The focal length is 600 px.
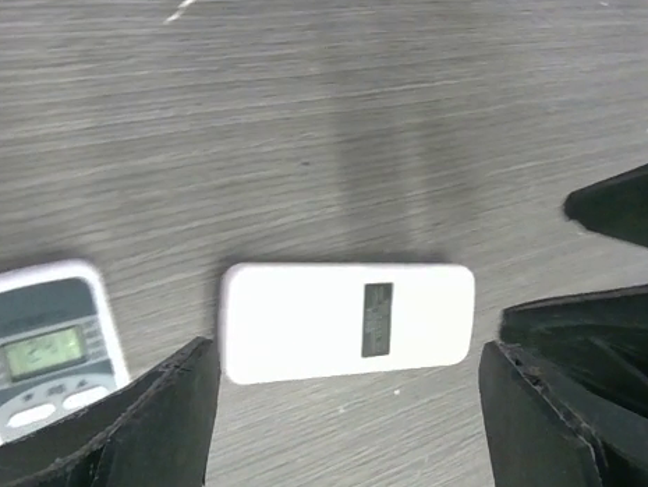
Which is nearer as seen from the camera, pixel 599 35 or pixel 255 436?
pixel 255 436

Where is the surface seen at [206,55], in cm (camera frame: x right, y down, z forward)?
(-4.9, -7.9, 26.4)

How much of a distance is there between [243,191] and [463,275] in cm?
12.5

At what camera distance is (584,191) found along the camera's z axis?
0.251 meters

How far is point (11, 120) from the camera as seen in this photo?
23.6 centimetres

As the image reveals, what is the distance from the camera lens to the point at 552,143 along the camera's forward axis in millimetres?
357

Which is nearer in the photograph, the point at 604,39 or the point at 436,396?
the point at 436,396

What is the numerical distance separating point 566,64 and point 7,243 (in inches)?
12.17

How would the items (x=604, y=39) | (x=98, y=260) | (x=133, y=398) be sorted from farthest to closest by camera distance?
(x=604, y=39), (x=98, y=260), (x=133, y=398)

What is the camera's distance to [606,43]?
368 mm

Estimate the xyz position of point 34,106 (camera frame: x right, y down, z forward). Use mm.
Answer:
(-109, -51, 238)

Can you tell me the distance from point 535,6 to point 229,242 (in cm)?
22.0

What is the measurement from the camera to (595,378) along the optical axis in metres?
0.190

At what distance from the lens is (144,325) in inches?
10.35

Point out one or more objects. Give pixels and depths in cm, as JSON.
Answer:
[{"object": "white remote", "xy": [310, 320], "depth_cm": 27.7}]

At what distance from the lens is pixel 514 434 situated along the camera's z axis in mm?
116

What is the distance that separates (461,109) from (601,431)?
0.263 meters

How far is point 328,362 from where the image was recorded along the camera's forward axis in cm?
28.3
